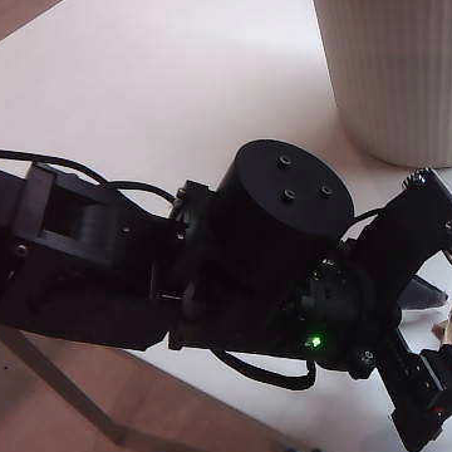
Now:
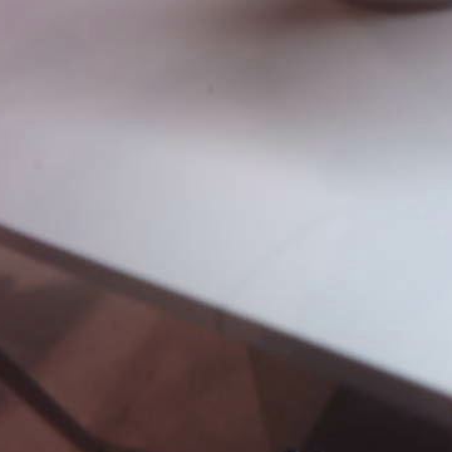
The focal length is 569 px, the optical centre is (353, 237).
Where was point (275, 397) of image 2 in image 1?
hidden
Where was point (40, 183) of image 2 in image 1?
hidden
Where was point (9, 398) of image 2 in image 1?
[37, 383]
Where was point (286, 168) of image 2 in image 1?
hidden
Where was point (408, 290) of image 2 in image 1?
hidden
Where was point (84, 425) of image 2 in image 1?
[107, 409]
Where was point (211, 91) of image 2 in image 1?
hidden
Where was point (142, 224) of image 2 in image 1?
hidden
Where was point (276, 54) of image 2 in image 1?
hidden
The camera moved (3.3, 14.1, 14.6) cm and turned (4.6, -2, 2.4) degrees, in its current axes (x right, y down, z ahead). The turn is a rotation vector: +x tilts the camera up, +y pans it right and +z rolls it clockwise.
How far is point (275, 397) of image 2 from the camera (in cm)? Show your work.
Match in image 1: hidden, so can't triangulate
Estimated depth ≈ 105.6 cm
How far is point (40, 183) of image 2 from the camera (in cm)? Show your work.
Match in image 1: hidden, so can't triangulate
Estimated depth ≈ 31.5 cm
